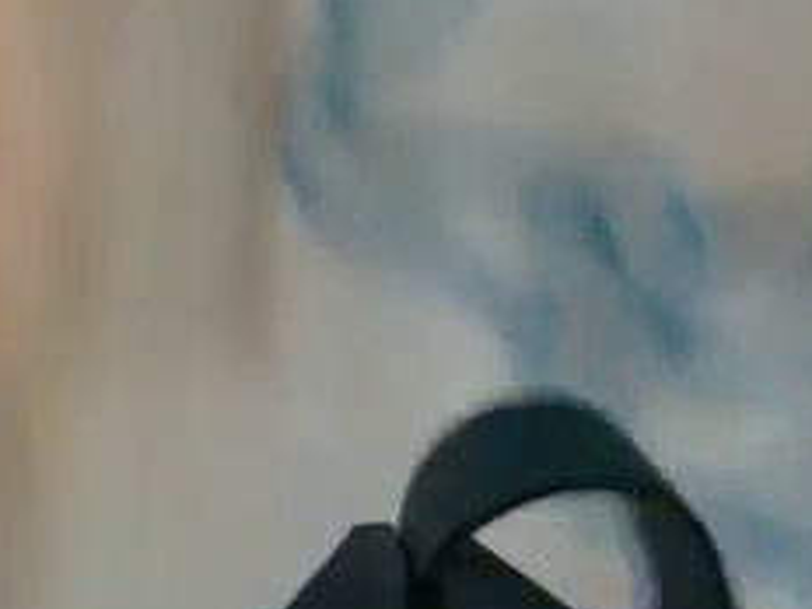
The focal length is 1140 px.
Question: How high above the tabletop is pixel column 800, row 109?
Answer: 0.0 cm

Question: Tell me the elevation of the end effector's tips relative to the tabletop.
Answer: 9.2 cm

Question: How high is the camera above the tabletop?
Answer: 19.9 cm

